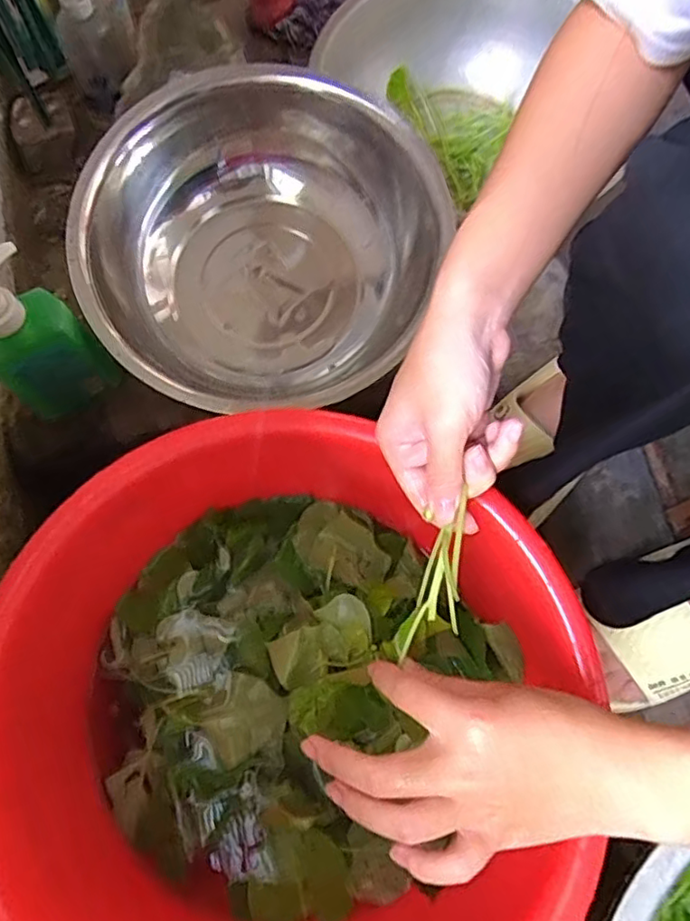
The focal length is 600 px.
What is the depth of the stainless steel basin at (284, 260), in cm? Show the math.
Edges: (64, 232), (455, 232)
Physical size ≈ 38.6 cm
Size in the image = 455 - 64 = 391 px
Distance from the camera = focal length · physical size / size in the image = 600 · 38.6 / 391 = 59.2 cm
